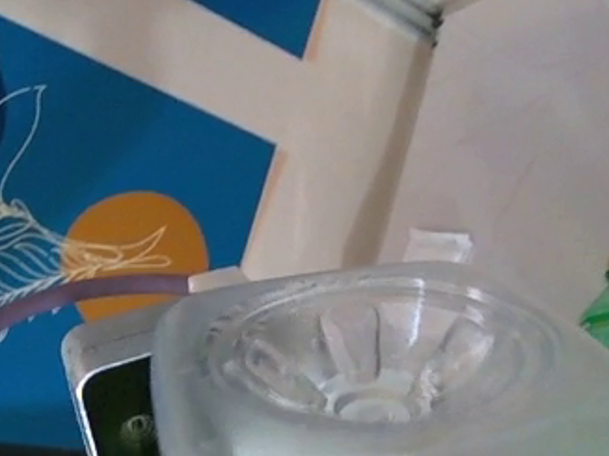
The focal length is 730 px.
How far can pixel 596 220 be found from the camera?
1.899 feet

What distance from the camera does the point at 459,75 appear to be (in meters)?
0.833

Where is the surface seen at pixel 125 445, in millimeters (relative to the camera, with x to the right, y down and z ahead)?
(-45, 55, 180)

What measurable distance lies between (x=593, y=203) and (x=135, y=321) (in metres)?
0.495

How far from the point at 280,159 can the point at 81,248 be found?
0.253m

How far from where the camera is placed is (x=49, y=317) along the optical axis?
711mm

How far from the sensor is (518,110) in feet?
2.362

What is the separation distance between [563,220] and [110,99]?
1.512 ft

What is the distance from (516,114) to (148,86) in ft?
1.240

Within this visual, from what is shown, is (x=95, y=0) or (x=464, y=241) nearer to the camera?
(x=464, y=241)

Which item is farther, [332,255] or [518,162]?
[332,255]

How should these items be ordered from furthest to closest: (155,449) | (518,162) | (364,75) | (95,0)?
(364,75) > (95,0) > (518,162) > (155,449)

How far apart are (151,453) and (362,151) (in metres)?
0.761

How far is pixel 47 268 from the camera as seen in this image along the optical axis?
2.371ft

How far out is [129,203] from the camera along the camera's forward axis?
0.769m

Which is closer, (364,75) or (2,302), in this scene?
(2,302)

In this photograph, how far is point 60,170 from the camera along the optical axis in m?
0.739

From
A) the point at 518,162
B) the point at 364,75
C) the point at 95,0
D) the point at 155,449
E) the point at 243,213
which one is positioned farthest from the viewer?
the point at 364,75

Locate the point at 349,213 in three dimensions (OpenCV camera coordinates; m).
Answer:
(0.055, -0.017, 0.906)

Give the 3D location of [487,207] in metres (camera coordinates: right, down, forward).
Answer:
(0.174, -0.019, 0.704)

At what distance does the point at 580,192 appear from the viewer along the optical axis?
1.991 feet

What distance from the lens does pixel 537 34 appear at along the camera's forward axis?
740mm

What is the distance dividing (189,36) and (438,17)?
329 mm
